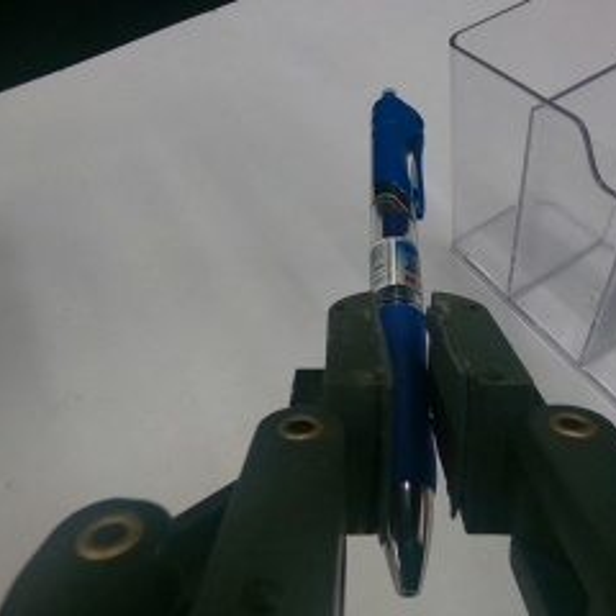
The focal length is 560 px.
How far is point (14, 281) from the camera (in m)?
0.290
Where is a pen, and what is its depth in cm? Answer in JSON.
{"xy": [396, 121], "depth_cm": 16.4}
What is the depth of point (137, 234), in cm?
29.7
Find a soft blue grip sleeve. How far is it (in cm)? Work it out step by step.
Pixel: (401, 314)
Endpoints: (402, 302), (414, 482)
Size in the image = √((414 − 402)² + (482 − 302)²) = 180 px
Actual size ≈ 3.1 cm
Depth = focal length × actual size / size in the image = 560 × 3.1 / 180 = 9.6 cm
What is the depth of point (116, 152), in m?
0.345
